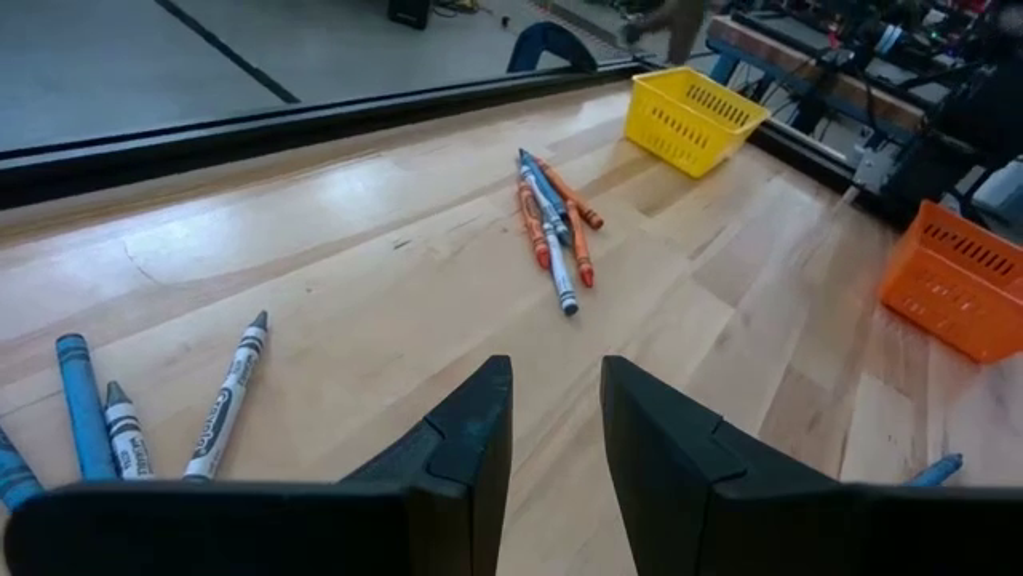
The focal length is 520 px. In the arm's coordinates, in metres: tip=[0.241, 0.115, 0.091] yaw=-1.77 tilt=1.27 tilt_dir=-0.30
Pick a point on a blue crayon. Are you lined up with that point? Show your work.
Blue crayon: at (72, 349)
Spot straight below the gripper: below the picture
Error right in the picture ≈ -0.147 m
Error up in the picture ≈ 0.057 m
Picture right, in the arm's axes = (cos(yaw), sin(yaw)) = (cos(-1.77), sin(-1.77)) = (-0.198, -0.980)
Picture up, in the arm's axes = (-sin(yaw), cos(yaw)) = (0.980, -0.198)
Move = error right × picture right + error up × picture up = -0.147 × (-0.198, -0.980) + 0.057 × (0.980, -0.198) = (0.085, 0.133) m
Goal = tip + move = (0.241, 0.115) + (0.085, 0.133) = (0.326, 0.248) m
Length of the move = √(0.085² + 0.133²) = 0.158 m
Lined up (within 0.02 m)? 0.158 ≥ 0.02, so no
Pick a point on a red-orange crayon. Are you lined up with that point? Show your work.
Red-orange crayon: at (581, 247)
Spot straight below the gripper: below the picture
Error right in the picture ≈ 0.061 m
Error up in the picture ≈ 0.209 m
Picture right, in the arm's axes = (cos(yaw), sin(yaw)) = (cos(-1.77), sin(-1.77)) = (-0.198, -0.980)
Picture up, in the arm's axes = (-sin(yaw), cos(yaw)) = (0.980, -0.198)
Move = error right × picture right + error up × picture up = 0.061 × (-0.198, -0.980) + 0.209 × (0.980, -0.198) = (0.193, -0.101) m
Goal = tip + move = (0.241, 0.115) + (0.193, -0.101) = (0.434, 0.014) m
Length of the move = √(0.193² + (-0.101)²) = 0.218 m
Lined up (within 0.02 m)? 0.218 ≥ 0.02, so no
